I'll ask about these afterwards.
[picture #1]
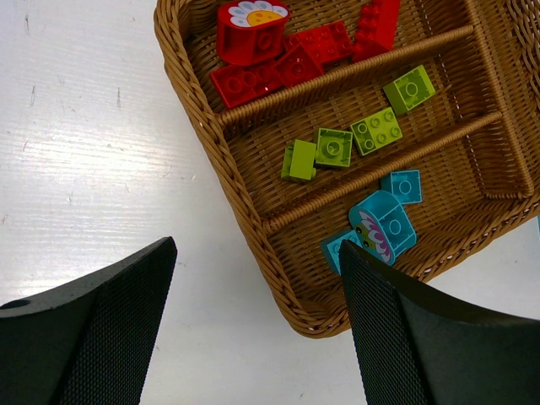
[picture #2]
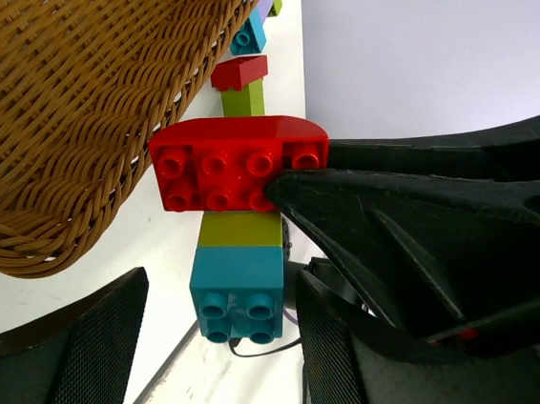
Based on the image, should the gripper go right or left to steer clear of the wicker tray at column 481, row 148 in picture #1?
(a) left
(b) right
a
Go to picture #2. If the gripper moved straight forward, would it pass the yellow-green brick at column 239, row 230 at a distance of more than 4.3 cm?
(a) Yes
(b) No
b
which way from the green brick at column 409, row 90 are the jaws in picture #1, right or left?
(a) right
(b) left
b
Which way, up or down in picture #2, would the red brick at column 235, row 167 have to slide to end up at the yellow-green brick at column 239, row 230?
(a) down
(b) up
a
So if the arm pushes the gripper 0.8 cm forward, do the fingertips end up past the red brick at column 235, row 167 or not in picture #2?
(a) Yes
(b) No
b
